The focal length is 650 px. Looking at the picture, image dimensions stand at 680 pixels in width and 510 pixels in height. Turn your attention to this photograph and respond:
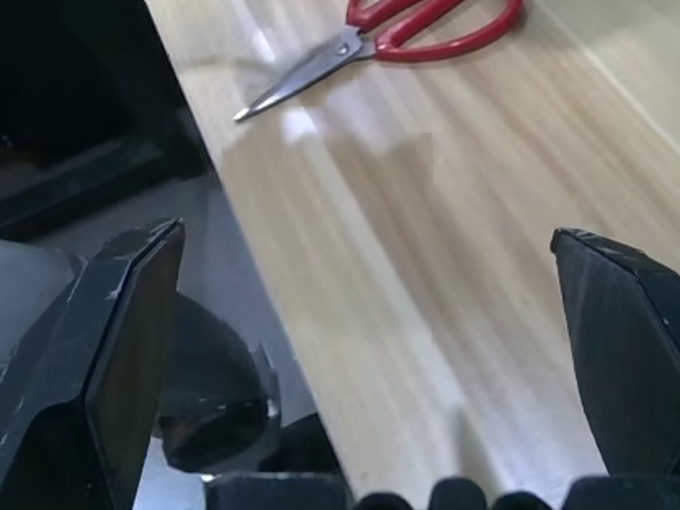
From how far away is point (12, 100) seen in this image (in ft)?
3.028

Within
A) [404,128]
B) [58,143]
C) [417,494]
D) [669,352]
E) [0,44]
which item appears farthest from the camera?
[58,143]

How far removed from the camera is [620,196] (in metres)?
0.289

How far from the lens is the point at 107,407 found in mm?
85

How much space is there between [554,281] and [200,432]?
1.049 feet

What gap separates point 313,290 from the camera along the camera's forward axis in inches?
11.28

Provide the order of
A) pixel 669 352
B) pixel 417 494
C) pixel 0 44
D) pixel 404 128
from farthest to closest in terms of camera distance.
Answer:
pixel 0 44 → pixel 404 128 → pixel 417 494 → pixel 669 352

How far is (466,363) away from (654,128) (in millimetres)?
144

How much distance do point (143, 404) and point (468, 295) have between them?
196 mm

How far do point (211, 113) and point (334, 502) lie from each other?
298mm

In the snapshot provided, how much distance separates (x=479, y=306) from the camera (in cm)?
27.5

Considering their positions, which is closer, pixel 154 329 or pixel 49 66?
pixel 154 329

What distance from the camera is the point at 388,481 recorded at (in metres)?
0.252

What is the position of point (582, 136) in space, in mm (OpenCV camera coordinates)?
(114, -56, 304)

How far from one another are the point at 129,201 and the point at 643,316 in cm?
105.7

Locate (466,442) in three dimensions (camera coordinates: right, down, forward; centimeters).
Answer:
(4.8, 7.1, 25.4)

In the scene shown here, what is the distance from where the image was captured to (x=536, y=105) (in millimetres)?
315

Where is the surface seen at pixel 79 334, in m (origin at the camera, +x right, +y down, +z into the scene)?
(-0.035, 0.011, 0.088)

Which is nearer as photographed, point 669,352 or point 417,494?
point 669,352

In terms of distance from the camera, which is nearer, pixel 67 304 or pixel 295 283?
pixel 67 304

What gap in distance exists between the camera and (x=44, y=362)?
0.274ft

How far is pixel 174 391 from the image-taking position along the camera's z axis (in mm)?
428

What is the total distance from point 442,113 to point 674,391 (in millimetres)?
247
